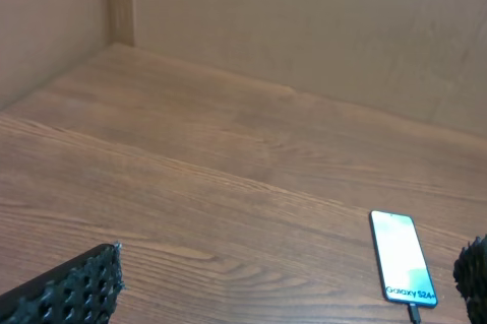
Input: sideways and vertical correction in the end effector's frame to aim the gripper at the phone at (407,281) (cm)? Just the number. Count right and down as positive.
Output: (18.1, 31.0)
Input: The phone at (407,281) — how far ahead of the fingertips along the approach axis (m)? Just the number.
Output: 0.266
